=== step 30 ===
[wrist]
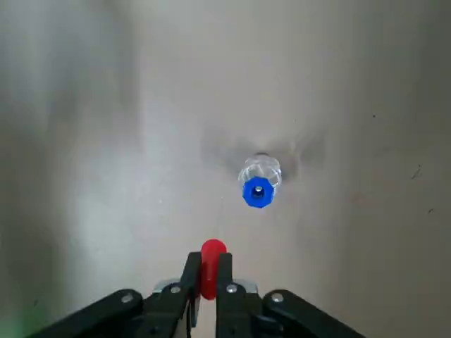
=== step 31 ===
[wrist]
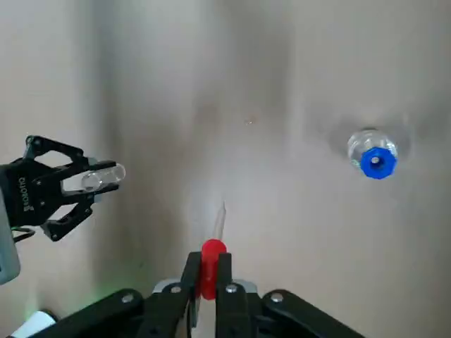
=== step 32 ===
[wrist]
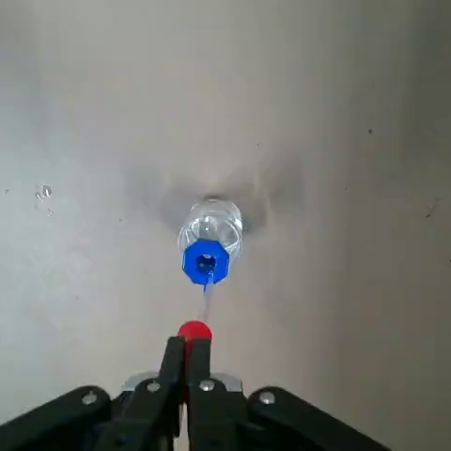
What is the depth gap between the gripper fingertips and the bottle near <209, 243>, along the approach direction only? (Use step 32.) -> Roughly 11.7 cm
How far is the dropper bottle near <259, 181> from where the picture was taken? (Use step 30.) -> Roughly 30.3 cm
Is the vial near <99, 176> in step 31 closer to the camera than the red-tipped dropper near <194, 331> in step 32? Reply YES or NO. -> NO
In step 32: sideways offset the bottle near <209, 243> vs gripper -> Right 0.7 cm
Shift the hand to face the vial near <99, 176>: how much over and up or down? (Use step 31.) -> Left 16.8 cm, up 2.1 cm
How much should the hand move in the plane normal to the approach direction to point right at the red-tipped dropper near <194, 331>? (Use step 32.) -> Right 0.1 cm, up 1.1 cm
